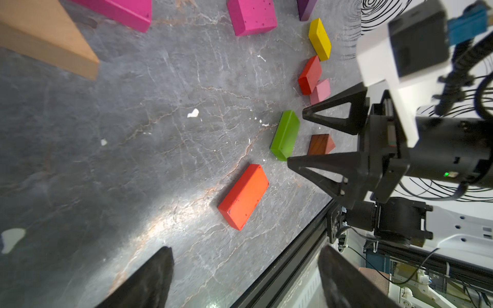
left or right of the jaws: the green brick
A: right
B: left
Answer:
A
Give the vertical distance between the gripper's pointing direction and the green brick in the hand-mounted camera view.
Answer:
0.010 metres up
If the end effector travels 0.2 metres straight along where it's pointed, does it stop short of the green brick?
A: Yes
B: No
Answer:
B
